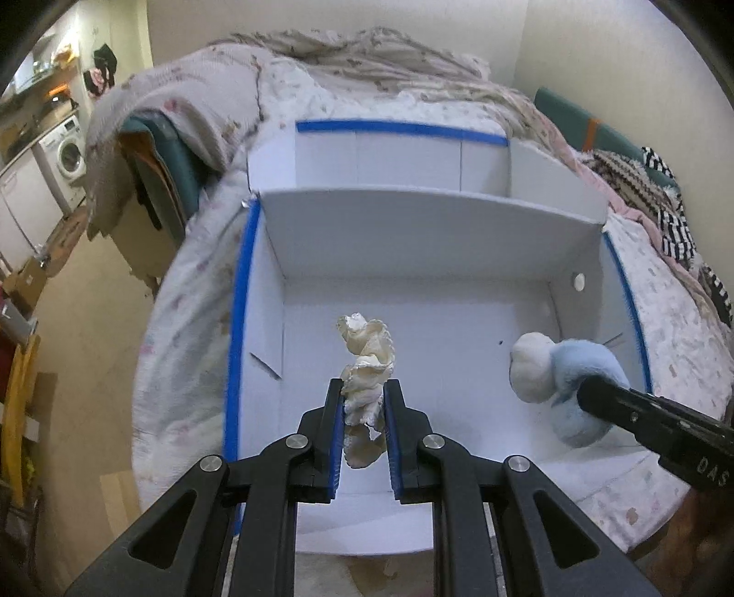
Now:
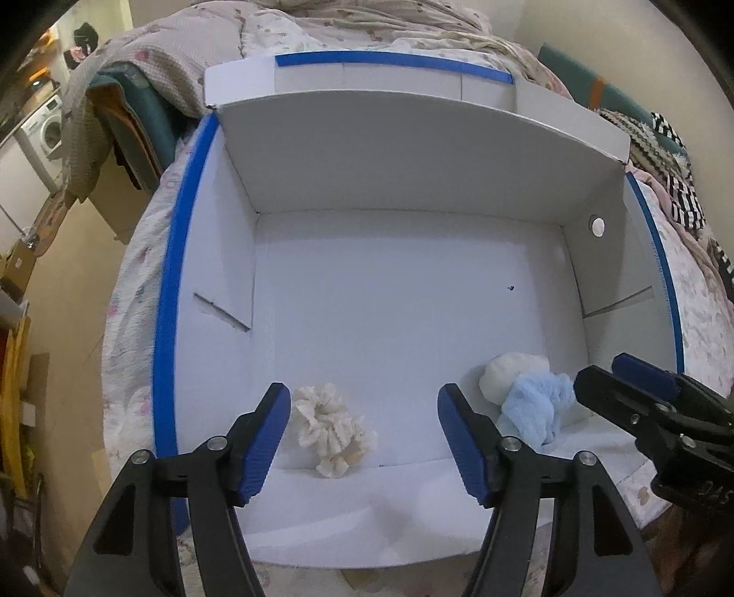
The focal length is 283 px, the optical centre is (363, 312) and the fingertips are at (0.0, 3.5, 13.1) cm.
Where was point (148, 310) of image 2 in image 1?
[185, 354]
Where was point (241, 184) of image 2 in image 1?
[275, 256]
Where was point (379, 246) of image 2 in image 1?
[389, 310]
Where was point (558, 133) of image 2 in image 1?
[541, 210]
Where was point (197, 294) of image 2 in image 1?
[251, 352]
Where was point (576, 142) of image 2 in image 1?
[557, 214]
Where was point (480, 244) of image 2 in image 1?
[474, 305]
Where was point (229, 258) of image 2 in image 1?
[268, 321]
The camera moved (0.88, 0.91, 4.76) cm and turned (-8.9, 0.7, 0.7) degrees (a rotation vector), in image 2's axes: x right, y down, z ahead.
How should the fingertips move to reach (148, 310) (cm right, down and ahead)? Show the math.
In image 1: (185, 354)
Lens distortion: too large to triangulate
Depth ≈ 21.4 cm
Right of the camera ≈ -20.6 cm
Down from the camera ≈ -0.2 cm
Offset = (right, down, depth) - fingertips = (-20.6, -0.2, 21.4) - (0.0, 3.5, 13.1) = (-20.6, -3.7, 8.3) cm
If I closed now, would that point be between the fingertips? no
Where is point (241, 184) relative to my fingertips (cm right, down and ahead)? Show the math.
In image 1: (275, 256)
Lens distortion: too large to triangulate
Depth ≈ 18.5 cm
Right of the camera ≈ -9.3 cm
Down from the camera ≈ -9.8 cm
Offset = (right, down, depth) - fingertips = (-9.3, -9.8, 18.5) - (0.0, 3.5, 13.1) = (-9.3, -13.3, 5.4) cm
If I closed now, would that point be between the fingertips? no
